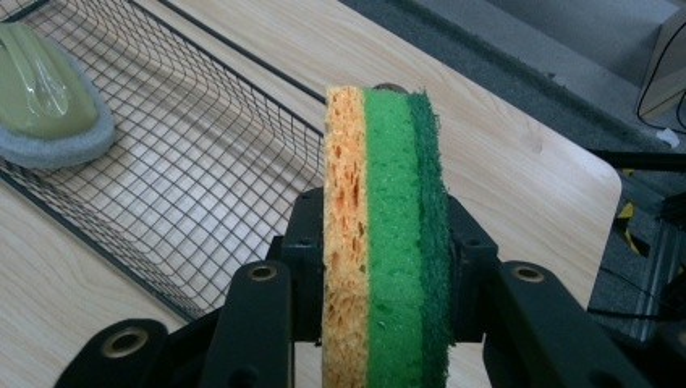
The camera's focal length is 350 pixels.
distance camera point 406,23
I need it in millimeters. Answer in JSON. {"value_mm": 1215}
Give me the depth of point 127,63. I need it in millimeters. Answer in JSON. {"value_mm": 330}
distance camera point 597,240
I need it in millimeters. Answer in JSON. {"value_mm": 333}
Of point 463,25 and point 102,29, which has the smaller depth? Answer in JSON. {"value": "point 102,29"}
